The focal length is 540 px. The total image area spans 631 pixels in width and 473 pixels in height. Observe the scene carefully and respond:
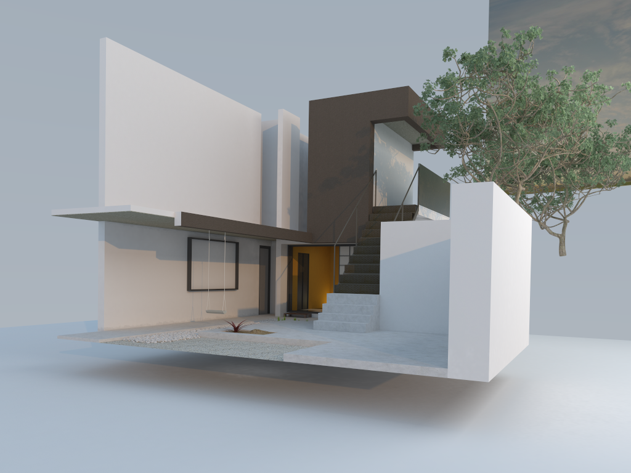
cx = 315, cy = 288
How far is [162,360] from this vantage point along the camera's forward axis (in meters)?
11.6

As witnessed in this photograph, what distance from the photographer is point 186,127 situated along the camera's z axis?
1285cm

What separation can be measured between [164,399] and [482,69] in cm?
815

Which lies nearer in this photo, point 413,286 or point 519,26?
point 413,286

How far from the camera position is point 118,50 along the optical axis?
1100 centimetres

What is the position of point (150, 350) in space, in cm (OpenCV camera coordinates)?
(-399, 150, 1314)

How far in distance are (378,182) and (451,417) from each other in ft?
27.3

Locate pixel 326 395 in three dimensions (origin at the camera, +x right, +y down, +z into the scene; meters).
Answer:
(0.17, 1.68, 8.50)

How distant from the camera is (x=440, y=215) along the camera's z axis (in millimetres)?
15523

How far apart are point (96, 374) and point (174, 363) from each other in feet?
5.62

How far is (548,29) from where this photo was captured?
22.7 metres

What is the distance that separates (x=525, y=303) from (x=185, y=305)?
7.61 metres

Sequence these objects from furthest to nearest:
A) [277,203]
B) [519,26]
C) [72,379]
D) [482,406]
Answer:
[519,26] → [277,203] → [72,379] → [482,406]

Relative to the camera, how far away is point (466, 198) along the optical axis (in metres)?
6.50

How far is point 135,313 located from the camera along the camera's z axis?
11.6 metres

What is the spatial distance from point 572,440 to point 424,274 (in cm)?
503

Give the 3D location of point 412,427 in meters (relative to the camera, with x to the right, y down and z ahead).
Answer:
(1.20, 1.73, 6.74)

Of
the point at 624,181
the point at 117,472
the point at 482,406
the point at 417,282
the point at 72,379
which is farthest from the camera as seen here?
the point at 624,181

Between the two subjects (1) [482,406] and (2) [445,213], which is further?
(2) [445,213]

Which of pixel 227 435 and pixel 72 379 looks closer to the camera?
pixel 227 435

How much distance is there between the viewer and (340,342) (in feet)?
29.9

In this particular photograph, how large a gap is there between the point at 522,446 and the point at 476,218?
2.65 metres

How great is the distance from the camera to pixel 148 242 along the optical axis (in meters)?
11.9
